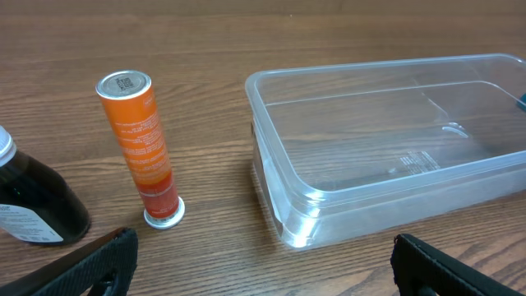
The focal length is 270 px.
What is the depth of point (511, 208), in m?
0.28
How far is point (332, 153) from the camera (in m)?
0.31
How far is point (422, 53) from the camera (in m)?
0.51
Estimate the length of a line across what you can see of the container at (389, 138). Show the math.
Real span ~ 15.9 cm
Edges: (384, 62), (398, 225)
Span in the image = sqrt((398 - 384)**2 + (225 - 62)**2) = 164 px
